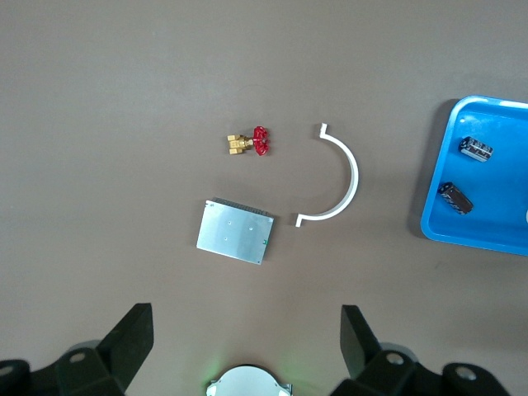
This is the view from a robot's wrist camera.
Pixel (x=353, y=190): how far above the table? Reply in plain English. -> It's 2.6 cm up.
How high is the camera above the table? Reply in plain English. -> It's 61.1 cm up.
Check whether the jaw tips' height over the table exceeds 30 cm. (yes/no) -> Yes.
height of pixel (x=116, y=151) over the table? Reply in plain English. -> Its height is 0.0 cm.
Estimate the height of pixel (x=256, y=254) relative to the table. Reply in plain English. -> It's 3.7 cm up.
